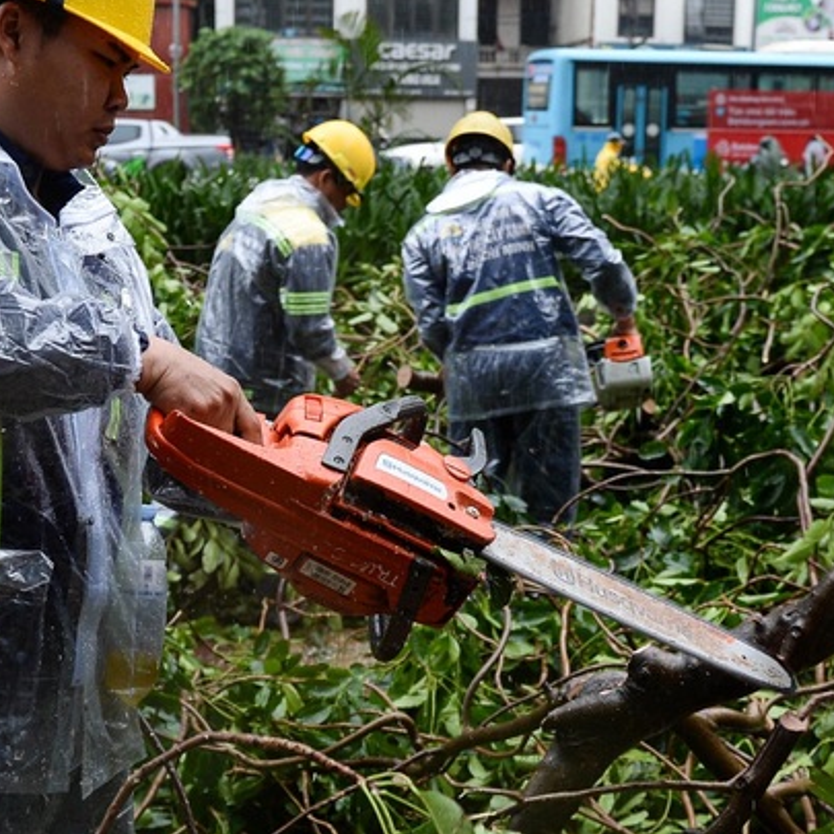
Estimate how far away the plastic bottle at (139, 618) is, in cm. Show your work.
Endpoints: (153, 504), (128, 704)
True size ≈ 26.3 cm
Size in pixels = √((153 − 128)² + (704 − 504)²) = 202 px
Focal length ≈ 1750 px
Distance = focal length × true size ÷ size in pixels = 1750 × 26.3 ÷ 202 = 227.8 cm
